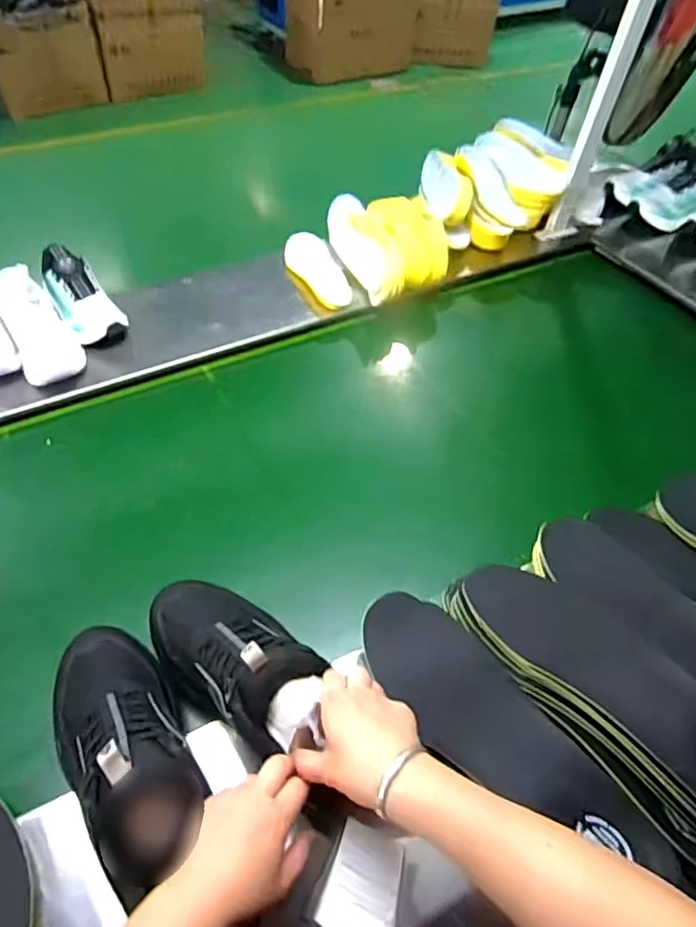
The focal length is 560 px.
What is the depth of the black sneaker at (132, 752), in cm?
48.1
